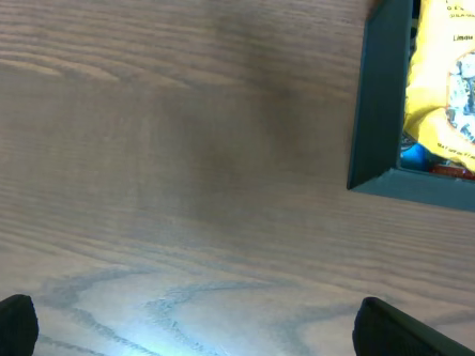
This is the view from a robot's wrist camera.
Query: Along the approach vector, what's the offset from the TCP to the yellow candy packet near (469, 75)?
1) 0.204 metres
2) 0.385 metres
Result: 1) 0.204 metres
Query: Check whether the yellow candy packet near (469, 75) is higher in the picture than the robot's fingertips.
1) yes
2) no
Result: 1) yes
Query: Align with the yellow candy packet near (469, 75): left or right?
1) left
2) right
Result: 2) right
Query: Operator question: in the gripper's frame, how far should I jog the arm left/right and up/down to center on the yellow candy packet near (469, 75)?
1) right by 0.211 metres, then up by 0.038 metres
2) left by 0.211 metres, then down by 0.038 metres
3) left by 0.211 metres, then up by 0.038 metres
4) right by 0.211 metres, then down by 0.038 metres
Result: 1) right by 0.211 metres, then up by 0.038 metres
